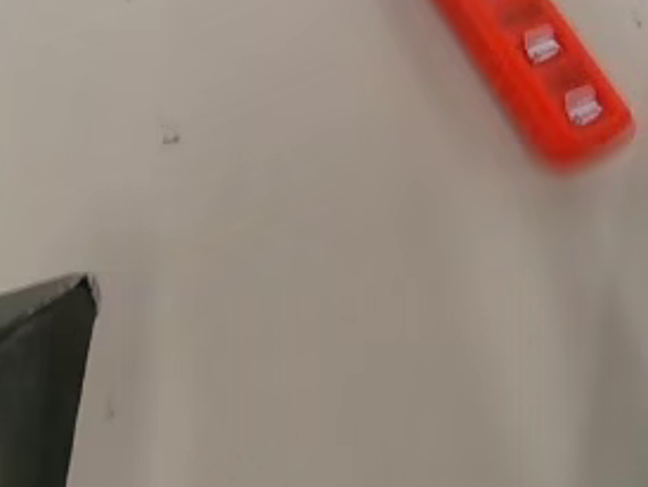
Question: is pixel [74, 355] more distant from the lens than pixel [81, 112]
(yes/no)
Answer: No.

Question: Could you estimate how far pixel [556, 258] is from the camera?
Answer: 6.2 inches.

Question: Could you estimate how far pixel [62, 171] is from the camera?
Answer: 6.3 inches.

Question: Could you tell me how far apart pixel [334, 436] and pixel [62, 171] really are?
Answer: 2.5 inches.

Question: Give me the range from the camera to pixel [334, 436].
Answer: 5.8 inches.

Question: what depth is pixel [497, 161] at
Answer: 6.5 inches.

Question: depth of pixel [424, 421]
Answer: 5.8 inches.

